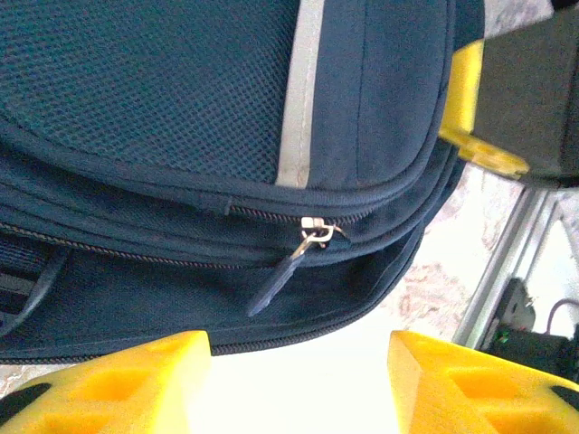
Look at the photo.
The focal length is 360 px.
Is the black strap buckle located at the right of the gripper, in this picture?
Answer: no
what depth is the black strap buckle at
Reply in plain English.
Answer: The black strap buckle is at a depth of 11 centimetres.
